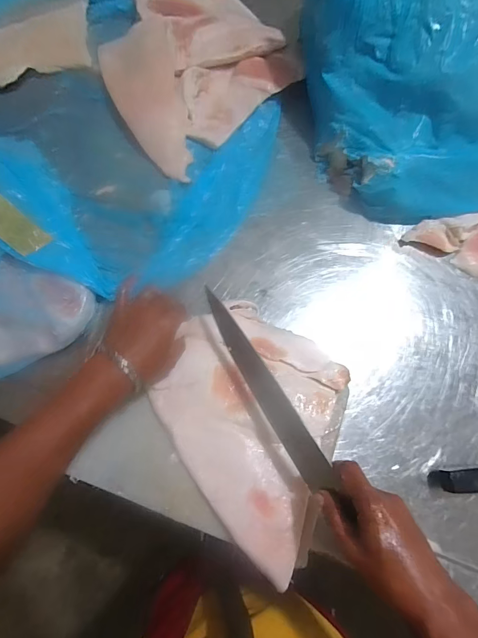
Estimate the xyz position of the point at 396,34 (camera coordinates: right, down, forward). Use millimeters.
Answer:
(203, -368, 497)

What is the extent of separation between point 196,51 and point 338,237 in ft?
1.269

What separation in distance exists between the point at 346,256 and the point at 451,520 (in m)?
0.383

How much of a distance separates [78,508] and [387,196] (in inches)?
46.85

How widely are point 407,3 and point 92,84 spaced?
48.2cm

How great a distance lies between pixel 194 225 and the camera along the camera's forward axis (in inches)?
21.94

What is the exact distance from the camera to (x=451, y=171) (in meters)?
0.536

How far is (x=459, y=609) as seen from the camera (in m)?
0.277

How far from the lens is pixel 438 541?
435 mm

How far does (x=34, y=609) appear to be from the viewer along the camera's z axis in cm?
96.5

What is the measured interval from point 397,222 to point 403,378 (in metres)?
0.235

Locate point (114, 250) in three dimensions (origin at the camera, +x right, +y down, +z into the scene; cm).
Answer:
(-18.7, -10.0, 53.0)

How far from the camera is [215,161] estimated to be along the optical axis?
58.4cm

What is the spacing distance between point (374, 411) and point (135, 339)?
0.335 m

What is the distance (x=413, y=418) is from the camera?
486 millimetres

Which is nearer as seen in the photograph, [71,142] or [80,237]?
[80,237]

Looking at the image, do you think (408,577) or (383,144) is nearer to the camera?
(408,577)

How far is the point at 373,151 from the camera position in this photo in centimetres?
52.2

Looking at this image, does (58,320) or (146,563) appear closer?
(58,320)

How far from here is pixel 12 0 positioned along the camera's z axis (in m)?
0.651

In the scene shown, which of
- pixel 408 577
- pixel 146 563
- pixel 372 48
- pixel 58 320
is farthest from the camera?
pixel 146 563

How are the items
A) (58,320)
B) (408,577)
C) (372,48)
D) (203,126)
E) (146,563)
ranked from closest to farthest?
(408,577) → (58,320) → (372,48) → (203,126) → (146,563)

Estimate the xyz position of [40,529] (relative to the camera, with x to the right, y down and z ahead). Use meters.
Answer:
(-0.592, 0.627, 0.996)
